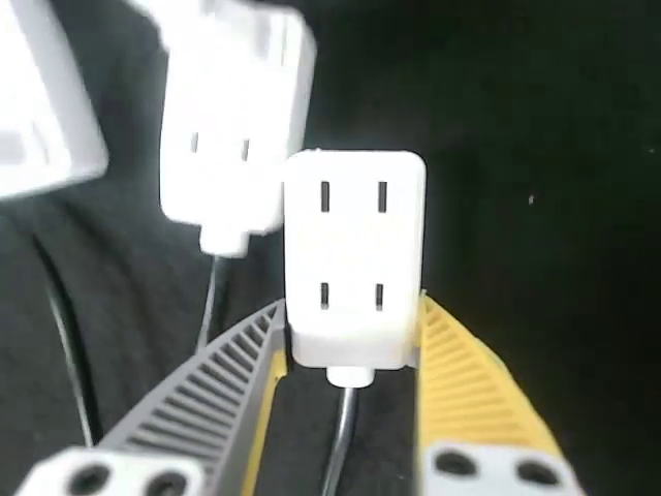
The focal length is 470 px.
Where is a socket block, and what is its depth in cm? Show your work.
Location: (353, 271)
Endpoints: (350, 388), (356, 151)
Apparent size = √((356 − 350)² + (388 − 151)²) = 237 px
True size ≈ 5.5 cm
Distance from the camera = focal length × true size ÷ apparent size = 470 × 5.5 ÷ 237 = 10.9 cm
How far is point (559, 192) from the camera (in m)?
0.12
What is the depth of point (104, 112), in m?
0.13
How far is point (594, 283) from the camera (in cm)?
11.8
